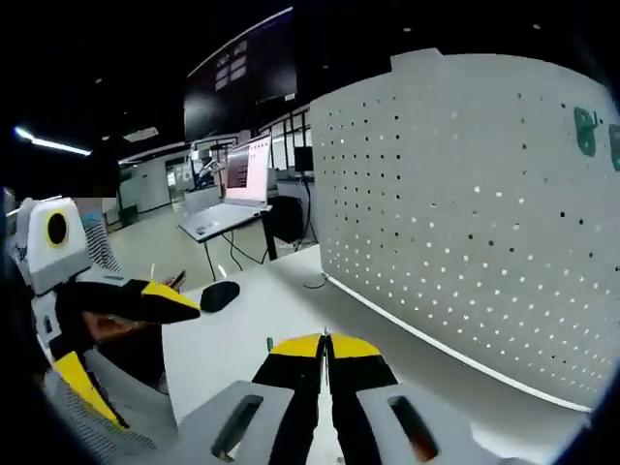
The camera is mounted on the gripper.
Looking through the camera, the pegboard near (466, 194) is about 6.8 inches away.
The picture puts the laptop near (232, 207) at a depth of 28.6 inches.
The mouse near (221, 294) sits 14.9 inches from the camera.
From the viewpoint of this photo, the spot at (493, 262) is 6.3 inches away.
